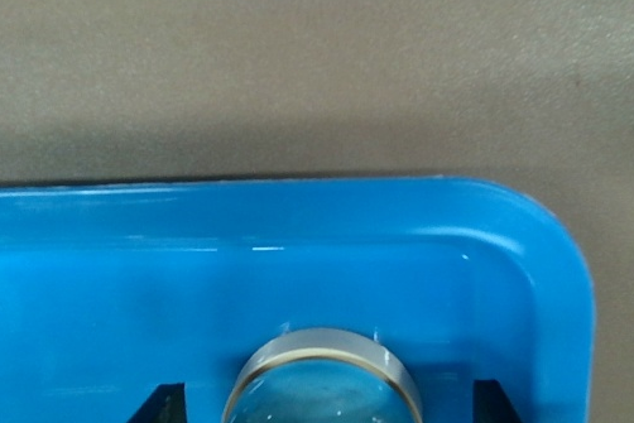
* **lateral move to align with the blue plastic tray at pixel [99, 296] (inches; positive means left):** 2.9
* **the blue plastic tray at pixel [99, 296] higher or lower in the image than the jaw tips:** higher
